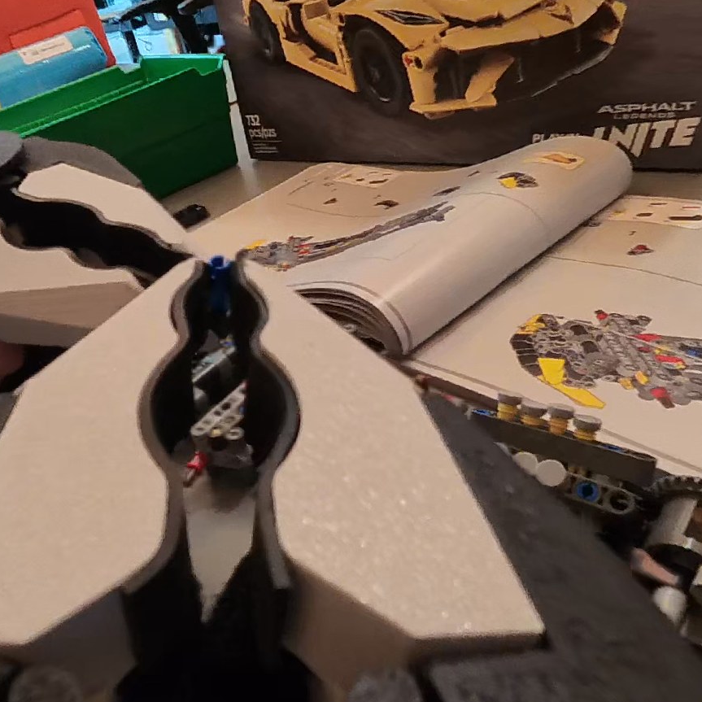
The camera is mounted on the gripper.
For the spot at 66,649 versus the green bin at 121,105, closer to the camera is the spot at 66,649.
The offset in depth of the spot at 351,329 relative to the spot at 556,672 is 247 millimetres.
From the lens, the spot at 141,555 is about 69 millimetres away.
The spot at 171,437 is at a depth of 103 millimetres.
In camera coordinates, the spot at 497,160 has a depth of 447 millimetres.
Looking through the camera, the spot at 608,429 is about 261 millimetres away.
